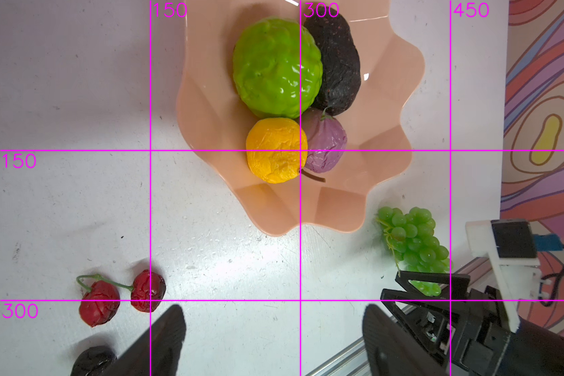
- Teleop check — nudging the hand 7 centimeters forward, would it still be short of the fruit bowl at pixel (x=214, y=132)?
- Yes
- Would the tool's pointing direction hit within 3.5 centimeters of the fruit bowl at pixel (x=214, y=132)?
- No
